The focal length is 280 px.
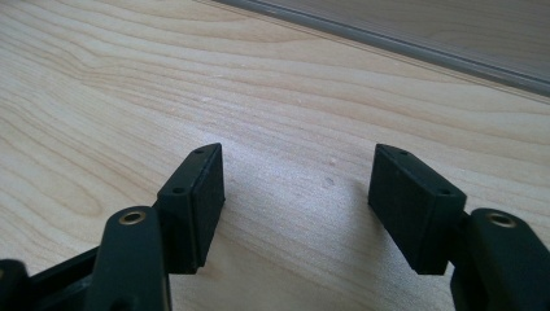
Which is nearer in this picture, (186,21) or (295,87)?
(295,87)

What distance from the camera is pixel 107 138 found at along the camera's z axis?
0.12 metres

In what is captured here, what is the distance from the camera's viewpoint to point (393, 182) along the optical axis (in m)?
0.08

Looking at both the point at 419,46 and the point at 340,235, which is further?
the point at 419,46

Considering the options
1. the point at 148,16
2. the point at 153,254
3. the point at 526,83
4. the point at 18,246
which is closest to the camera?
the point at 153,254

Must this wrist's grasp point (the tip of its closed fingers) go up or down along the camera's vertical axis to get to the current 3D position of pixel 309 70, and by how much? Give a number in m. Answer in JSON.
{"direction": "up", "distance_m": 0.049}

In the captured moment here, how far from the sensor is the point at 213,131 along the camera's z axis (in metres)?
0.13

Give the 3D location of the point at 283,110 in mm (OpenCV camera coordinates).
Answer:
(4, -21, 130)

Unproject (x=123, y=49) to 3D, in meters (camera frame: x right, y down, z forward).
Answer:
(-0.081, -0.057, 0.151)

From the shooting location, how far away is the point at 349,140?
12.3 cm

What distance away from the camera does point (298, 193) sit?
112 millimetres

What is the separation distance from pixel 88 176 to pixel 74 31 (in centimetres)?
9.7

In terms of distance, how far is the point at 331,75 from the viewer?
0.14 m

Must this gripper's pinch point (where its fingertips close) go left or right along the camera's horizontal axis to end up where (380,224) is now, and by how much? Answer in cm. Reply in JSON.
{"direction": "right", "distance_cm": 3.1}

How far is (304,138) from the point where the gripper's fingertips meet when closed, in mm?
19

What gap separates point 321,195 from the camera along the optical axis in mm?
111

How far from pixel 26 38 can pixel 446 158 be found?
22.4cm

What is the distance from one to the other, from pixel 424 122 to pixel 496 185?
0.123ft

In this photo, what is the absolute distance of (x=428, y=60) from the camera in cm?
14.5

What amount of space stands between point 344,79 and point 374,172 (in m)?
0.06

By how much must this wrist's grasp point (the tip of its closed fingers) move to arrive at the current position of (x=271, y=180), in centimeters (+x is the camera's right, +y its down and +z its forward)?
(-1.0, 0.4, 0.2)

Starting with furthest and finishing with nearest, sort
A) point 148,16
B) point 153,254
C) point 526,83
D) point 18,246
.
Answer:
point 148,16, point 526,83, point 18,246, point 153,254

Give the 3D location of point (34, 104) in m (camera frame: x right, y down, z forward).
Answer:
(-0.114, -0.024, 0.133)

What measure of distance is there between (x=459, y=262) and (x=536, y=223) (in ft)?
0.23

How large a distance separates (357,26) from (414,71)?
0.139 ft

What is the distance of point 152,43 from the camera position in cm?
15.3

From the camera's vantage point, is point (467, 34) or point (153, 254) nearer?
point (153, 254)
